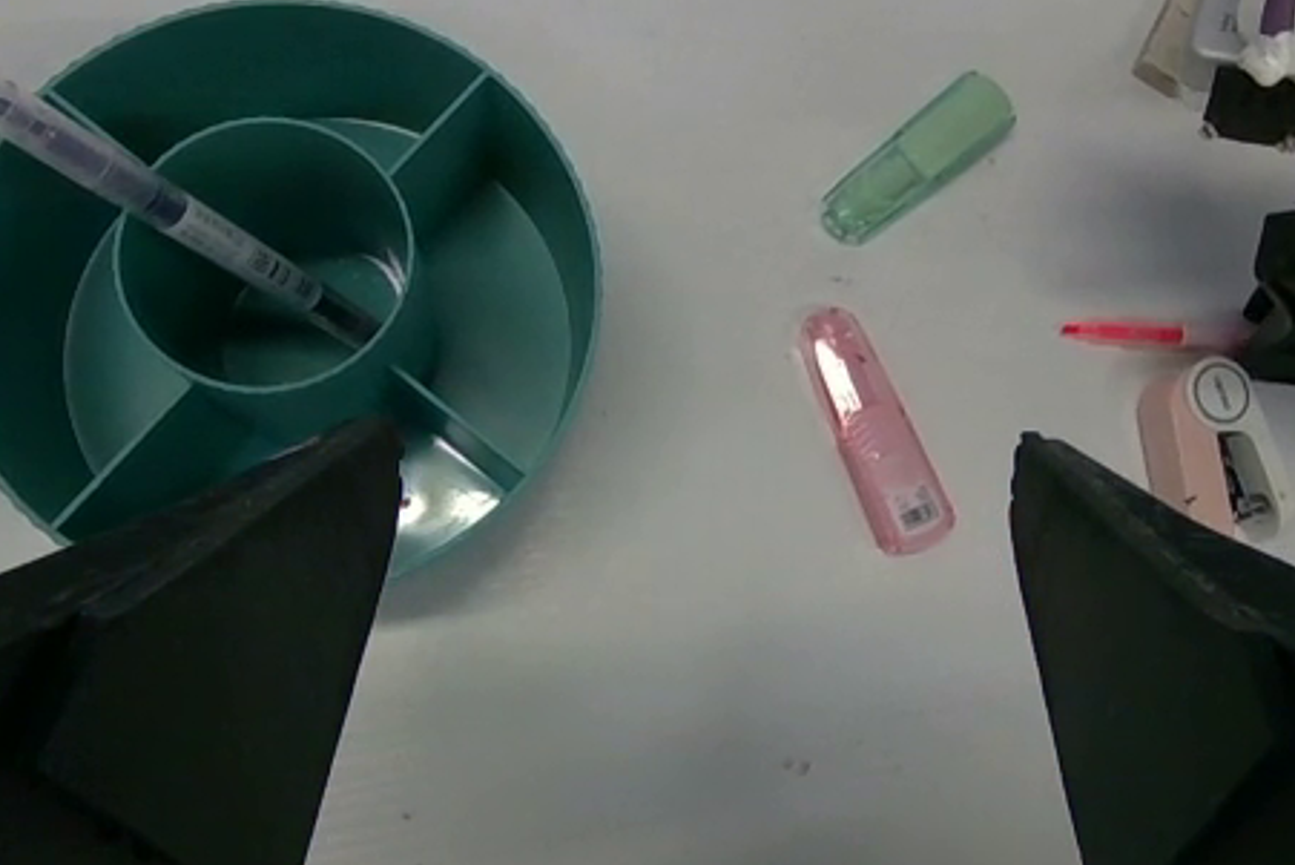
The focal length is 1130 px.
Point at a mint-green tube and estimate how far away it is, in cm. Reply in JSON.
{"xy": [920, 156], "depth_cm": 40.3}
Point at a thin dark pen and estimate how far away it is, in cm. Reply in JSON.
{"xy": [142, 202], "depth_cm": 23.2}
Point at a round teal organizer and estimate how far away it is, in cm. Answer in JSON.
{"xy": [549, 191], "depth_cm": 31.3}
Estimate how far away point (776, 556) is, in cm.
36.9
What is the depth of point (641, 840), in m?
0.34
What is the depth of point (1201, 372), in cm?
38.7
